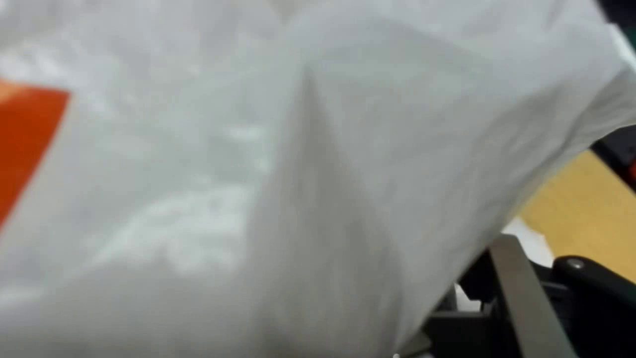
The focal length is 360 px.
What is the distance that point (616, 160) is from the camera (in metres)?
0.31

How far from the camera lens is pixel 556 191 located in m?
0.23

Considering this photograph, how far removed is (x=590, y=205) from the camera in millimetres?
228

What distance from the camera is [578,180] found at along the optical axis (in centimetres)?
22.7

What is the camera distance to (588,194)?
228 millimetres

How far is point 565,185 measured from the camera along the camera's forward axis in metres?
0.23

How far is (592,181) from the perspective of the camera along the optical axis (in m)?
0.23

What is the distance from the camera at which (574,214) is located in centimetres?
22.7
